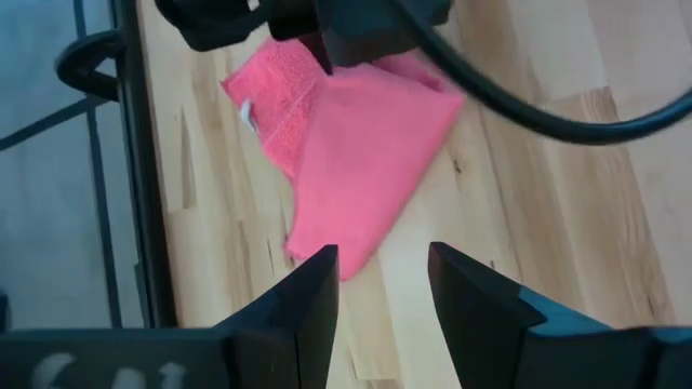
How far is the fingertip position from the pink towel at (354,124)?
18 centimetres in a straight line.
